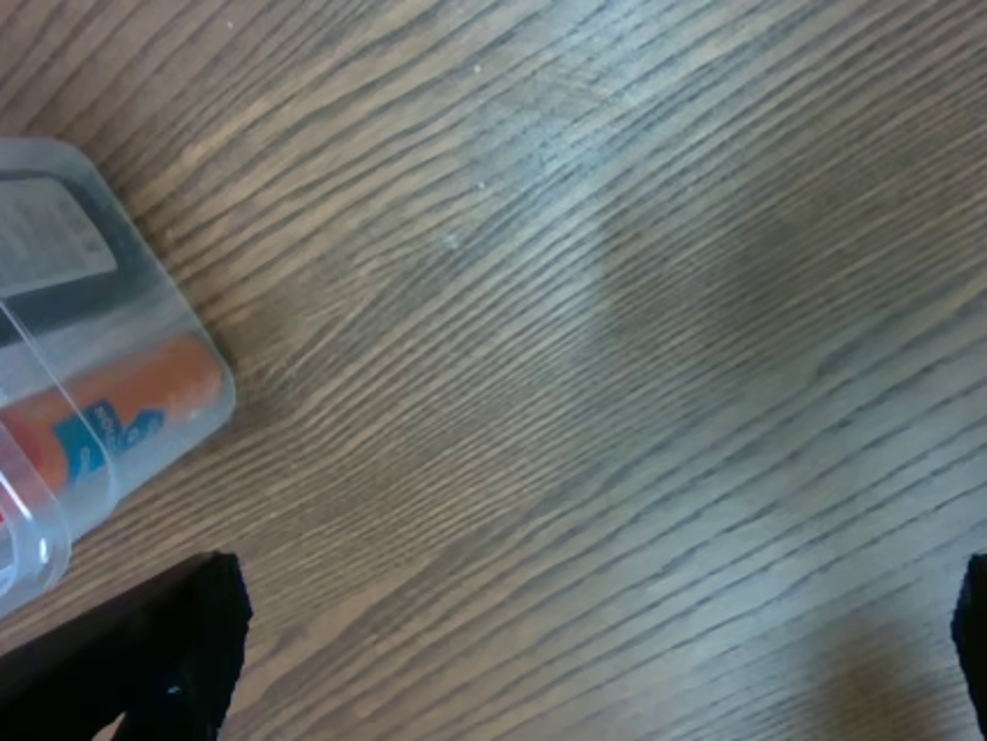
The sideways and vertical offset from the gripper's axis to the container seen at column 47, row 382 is 14.8 centimetres to the left and 2.7 centimetres down.
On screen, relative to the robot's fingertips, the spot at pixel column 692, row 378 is higher.
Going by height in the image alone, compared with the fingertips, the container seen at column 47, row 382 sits higher.
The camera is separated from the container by 20.1 centimetres.
